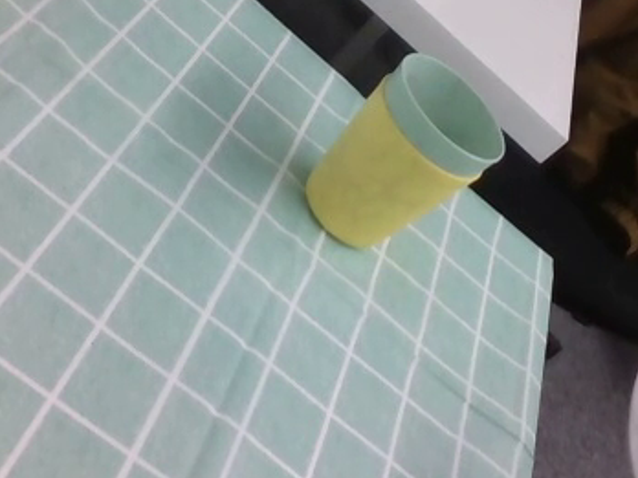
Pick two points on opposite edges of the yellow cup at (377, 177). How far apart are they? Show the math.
Real size ~ 6.3 cm
Opposite edges: (339, 138), (417, 217)
Size in pixels = sqrt((417 - 339)**2 + (217 - 138)**2) = 111 px
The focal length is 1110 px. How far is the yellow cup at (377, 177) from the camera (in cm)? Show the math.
Depth = focal length * real size / size in pixels = 1110 * 6.3 / 111 = 63.0 cm
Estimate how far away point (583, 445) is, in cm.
203.9
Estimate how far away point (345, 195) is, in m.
0.62
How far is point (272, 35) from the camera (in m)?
0.74
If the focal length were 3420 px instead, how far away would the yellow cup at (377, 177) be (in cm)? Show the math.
Depth = focal length * real size / size in pixels = 3420 * 6.3 / 111 = 194.1 cm
